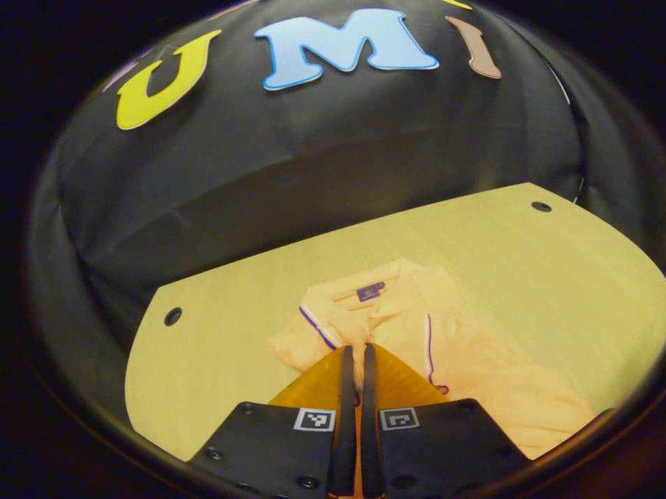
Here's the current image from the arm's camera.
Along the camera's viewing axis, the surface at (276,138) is 0.401 m out.
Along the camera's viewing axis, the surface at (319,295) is 0.303 m out.
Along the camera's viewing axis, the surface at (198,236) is 0.491 m out.
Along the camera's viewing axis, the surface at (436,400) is 0.065 m out.
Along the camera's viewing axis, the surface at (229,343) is 0.283 m out.
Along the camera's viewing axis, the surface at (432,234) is 0.397 m out.
